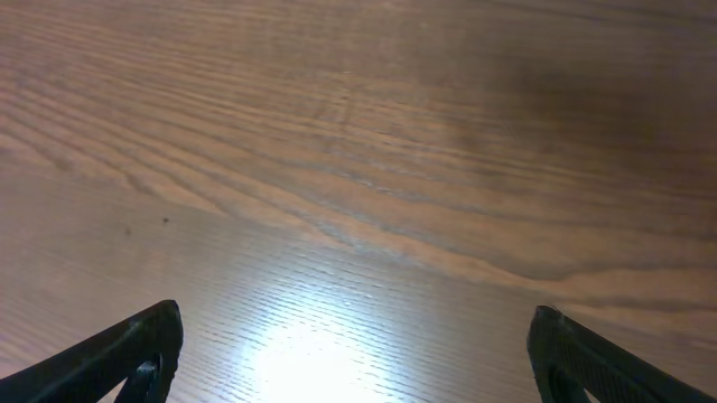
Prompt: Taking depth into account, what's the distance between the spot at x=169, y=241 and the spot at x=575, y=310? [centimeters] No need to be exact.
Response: Roughly 31 cm.

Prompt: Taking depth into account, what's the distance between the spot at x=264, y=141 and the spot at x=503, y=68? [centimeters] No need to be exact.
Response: Roughly 18 cm.

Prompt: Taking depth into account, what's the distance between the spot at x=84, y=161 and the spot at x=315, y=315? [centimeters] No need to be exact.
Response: Roughly 25 cm.

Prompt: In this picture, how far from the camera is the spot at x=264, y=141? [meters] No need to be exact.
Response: Roughly 0.29 m.

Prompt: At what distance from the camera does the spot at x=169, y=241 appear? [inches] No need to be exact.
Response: Roughly 12 in.

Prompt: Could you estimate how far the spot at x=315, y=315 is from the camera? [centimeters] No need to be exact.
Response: Roughly 27 cm.

